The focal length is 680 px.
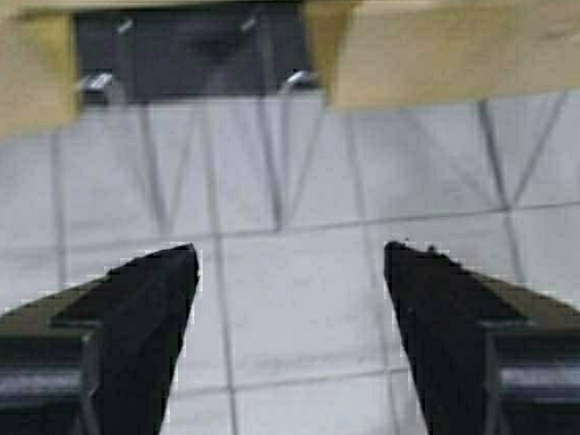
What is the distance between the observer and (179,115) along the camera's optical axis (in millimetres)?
1251

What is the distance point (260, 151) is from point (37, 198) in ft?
1.317

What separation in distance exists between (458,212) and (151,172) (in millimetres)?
560

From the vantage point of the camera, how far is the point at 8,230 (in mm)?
1192

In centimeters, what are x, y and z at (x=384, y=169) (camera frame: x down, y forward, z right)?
(-8.9, 126.0, 17.4)

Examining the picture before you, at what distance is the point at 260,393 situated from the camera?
3.813 ft

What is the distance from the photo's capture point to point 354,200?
124.3 cm

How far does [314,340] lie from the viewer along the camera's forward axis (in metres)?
1.184

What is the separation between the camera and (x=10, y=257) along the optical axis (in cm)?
118.3

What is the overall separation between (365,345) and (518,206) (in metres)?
0.384

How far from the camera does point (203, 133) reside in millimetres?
1248

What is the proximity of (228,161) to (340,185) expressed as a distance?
208mm

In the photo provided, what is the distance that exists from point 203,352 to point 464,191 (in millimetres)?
554

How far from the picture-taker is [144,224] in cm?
120.9

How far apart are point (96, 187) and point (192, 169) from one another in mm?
173

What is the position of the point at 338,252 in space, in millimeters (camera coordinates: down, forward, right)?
(63, 1220, 88)

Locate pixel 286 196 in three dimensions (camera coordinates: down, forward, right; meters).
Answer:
(-0.037, 1.235, -0.006)

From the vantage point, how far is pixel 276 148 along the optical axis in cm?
125.3
